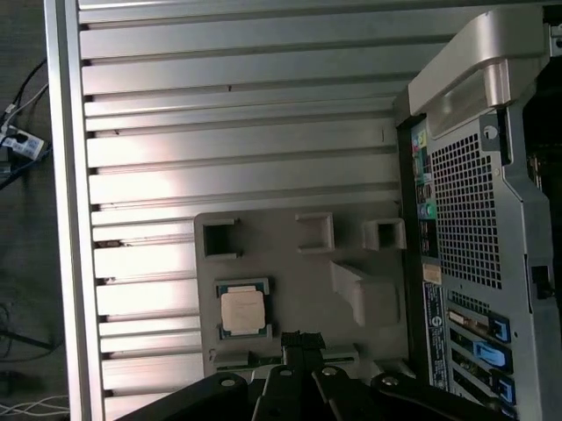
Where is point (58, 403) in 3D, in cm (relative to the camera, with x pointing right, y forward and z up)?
(-76.6, 118.2, -65.2)

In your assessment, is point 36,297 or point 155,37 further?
point 36,297

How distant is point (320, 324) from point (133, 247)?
0.216m

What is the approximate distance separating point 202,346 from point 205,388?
11.16 inches

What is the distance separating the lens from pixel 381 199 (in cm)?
37.5

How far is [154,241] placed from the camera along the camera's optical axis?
0.372 meters

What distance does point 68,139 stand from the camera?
372 mm

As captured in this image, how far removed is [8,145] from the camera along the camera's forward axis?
112.8 cm

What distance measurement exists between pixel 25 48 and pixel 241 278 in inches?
53.13

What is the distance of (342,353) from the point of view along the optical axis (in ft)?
1.130

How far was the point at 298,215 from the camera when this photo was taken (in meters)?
0.333

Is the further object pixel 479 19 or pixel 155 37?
pixel 155 37

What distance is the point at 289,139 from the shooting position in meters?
0.375

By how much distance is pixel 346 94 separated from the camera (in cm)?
37.7

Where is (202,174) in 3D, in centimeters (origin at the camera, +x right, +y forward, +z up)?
(-8.4, 37.3, 4.4)

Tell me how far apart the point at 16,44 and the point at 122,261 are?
4.219 feet

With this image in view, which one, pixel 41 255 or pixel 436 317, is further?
pixel 41 255
